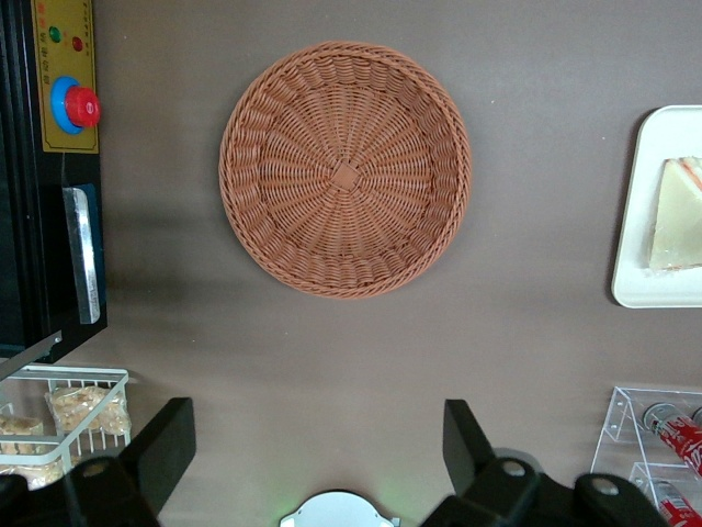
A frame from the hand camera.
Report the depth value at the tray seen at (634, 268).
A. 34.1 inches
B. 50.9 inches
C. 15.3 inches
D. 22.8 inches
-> D.
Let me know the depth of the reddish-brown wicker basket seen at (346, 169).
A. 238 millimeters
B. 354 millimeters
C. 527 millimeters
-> C.
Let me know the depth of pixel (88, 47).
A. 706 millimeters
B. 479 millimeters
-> B.
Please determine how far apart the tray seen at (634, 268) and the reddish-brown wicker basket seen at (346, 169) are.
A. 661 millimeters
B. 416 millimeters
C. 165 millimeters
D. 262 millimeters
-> B.
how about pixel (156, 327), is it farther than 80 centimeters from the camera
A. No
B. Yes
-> A.
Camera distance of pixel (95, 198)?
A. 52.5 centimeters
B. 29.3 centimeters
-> A.
